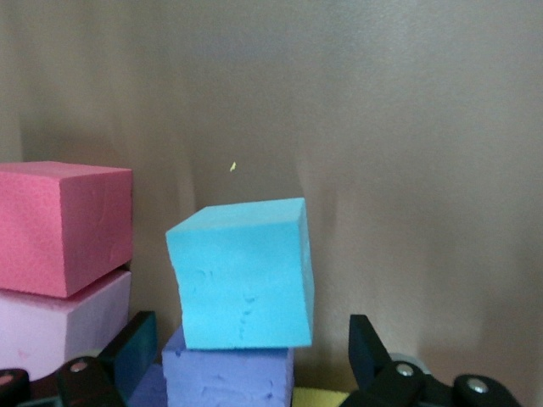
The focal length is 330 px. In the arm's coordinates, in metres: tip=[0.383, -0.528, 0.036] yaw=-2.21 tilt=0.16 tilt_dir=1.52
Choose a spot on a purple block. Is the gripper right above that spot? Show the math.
Purple block: pixel (227, 377)
Spot straight below the gripper: (253, 331)
Offset right in the picture: about -0.010 m
Offset up in the picture: about -0.016 m
Picture right, in the arm's axes = (cos(yaw), sin(yaw)) = (cos(-2.21), sin(-2.21)) = (-0.597, -0.803)
Picture up, in the arm's axes = (-sin(yaw), cos(yaw)) = (0.803, -0.597)
Move = offset right * picture right + offset up * picture up = -0.010 * (-0.597, -0.803) + (-0.016) * (0.803, -0.597) = (-0.007, 0.018) m
Goal = tip + move = (0.383, -0.528) + (-0.007, 0.018) = (0.376, -0.510) m
Length of the move = sqrt((-0.007)^2 + 0.018^2) = 0.019 m
Lined up (within 0.02 m)? 0.019 < 0.02, so yes
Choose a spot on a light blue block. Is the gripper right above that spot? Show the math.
Light blue block: pixel (242, 275)
Spot straight below the gripper: (253, 331)
Offset right in the picture: about -0.001 m
Offset up in the picture: about 0.035 m
Picture right, in the arm's axes = (cos(yaw), sin(yaw)) = (cos(-2.21), sin(-2.21)) = (-0.597, -0.803)
Picture up, in the arm's axes = (-sin(yaw), cos(yaw)) = (0.803, -0.597)
Move = offset right * picture right + offset up * picture up = -0.001 * (-0.597, -0.803) + 0.035 * (0.803, -0.597) = (0.029, -0.020) m
Goal = tip + move = (0.383, -0.528) + (0.029, -0.020) = (0.412, -0.548) m
Length of the move = sqrt(0.029^2 + (-0.020)^2) = 0.035 m
Lined up (within 0.02 m)? 0.035 >= 0.02, so no
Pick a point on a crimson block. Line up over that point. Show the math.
Crimson block: pixel (61, 225)
Spot straight below the gripper: (253, 331)
Offset right in the picture: about -0.087 m
Offset up in the picture: about 0.057 m
Picture right, in the arm's axes = (cos(yaw), sin(yaw)) = (cos(-2.21), sin(-2.21)) = (-0.597, -0.803)
Picture up, in the arm's axes = (-sin(yaw), cos(yaw)) = (0.803, -0.597)
Move = offset right * picture right + offset up * picture up = -0.087 * (-0.597, -0.803) + 0.057 * (0.803, -0.597) = (0.098, 0.036) m
Goal = tip + move = (0.383, -0.528) + (0.098, 0.036) = (0.481, -0.492) m
Length of the move = sqrt(0.098^2 + 0.036^2) = 0.104 m
Already lined up (within 0.02 m)? 0.104 >= 0.02, so no
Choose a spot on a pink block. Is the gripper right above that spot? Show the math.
Pink block: pixel (59, 326)
Spot straight below the gripper: (253, 331)
Offset right in the picture: about -0.097 m
Offset up in the picture: about 0.004 m
Picture right, in the arm's axes = (cos(yaw), sin(yaw)) = (cos(-2.21), sin(-2.21)) = (-0.597, -0.803)
Picture up, in the arm's axes = (-sin(yaw), cos(yaw)) = (0.803, -0.597)
Move = offset right * picture right + offset up * picture up = -0.097 * (-0.597, -0.803) + 0.004 * (0.803, -0.597) = (0.061, 0.076) m
Goal = tip + move = (0.383, -0.528) + (0.061, 0.076) = (0.444, -0.452) m
Length of the move = sqrt(0.061^2 + 0.076^2) = 0.097 m
Lined up (within 0.02 m)? 0.097 >= 0.02, so no
